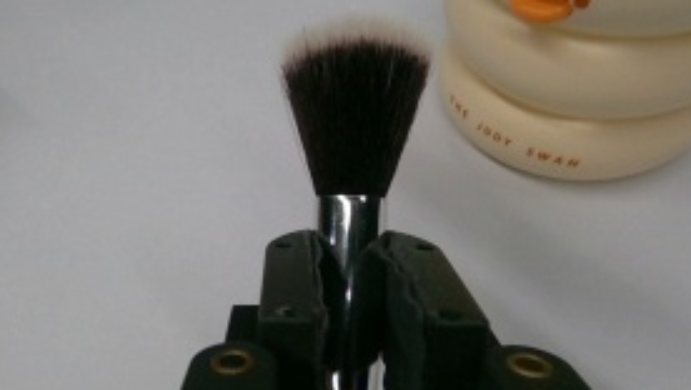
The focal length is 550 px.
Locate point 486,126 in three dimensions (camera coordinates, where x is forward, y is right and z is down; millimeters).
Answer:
(205, 51, -25)

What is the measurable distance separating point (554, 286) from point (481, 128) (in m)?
0.062

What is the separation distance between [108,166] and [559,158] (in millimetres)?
189

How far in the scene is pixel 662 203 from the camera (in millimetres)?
204

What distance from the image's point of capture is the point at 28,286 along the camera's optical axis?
211 millimetres

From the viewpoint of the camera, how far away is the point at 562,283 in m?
0.190

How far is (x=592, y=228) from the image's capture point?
0.201m

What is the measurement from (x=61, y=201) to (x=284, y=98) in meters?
0.112

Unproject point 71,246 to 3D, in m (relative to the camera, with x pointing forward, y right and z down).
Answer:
(0.220, -0.117, 0.022)

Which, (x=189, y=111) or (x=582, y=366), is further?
(x=189, y=111)

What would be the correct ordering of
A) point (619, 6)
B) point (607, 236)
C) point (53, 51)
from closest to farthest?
1. point (619, 6)
2. point (607, 236)
3. point (53, 51)

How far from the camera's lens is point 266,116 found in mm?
250

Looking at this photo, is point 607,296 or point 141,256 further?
point 141,256

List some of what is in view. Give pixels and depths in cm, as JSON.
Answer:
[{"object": "dark bristles", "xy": [356, 106], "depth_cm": 8.1}, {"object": "silver ferrule", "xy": [346, 236], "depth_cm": 8.4}]

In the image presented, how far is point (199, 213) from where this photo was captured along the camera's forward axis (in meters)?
0.223

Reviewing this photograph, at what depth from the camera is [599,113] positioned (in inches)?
7.11

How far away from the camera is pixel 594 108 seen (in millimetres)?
178

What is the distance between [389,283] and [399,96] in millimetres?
28
